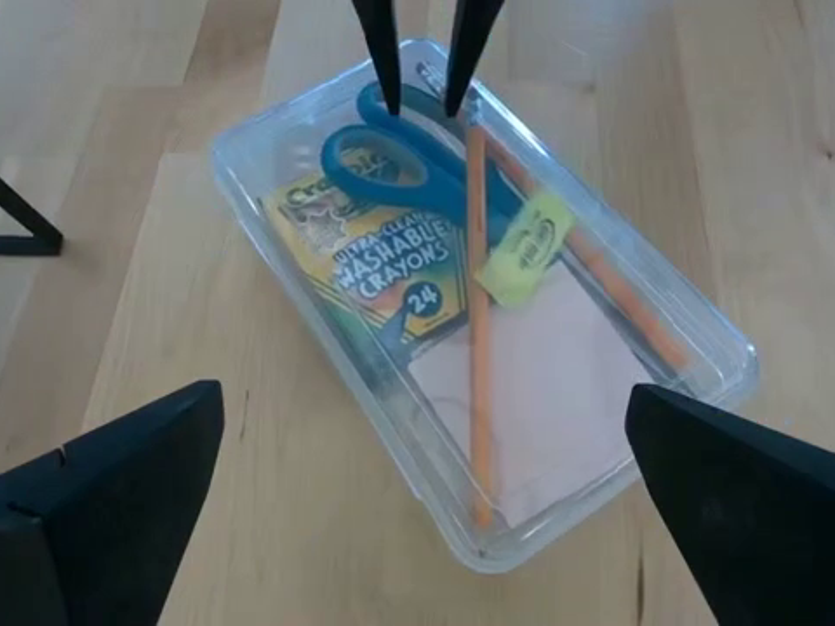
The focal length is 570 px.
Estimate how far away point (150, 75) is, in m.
0.336
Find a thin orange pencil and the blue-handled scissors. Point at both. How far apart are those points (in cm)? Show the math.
Thin orange pencil: at (477, 138), depth ≈ 25.4 cm
Blue-handled scissors: at (427, 162), depth ≈ 25.3 cm
Gap across the image ≈ 2.6 cm
Depth gap = 25.4 − 25.3 = 0.1 cm
Total distance = √(gap across the image² + depth gap²) = √(2.6² + 0.1²) = 2.6 cm
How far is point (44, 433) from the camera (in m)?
0.252
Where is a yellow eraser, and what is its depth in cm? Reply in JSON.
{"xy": [512, 275], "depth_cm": 23.9}
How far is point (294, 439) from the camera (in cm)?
24.4
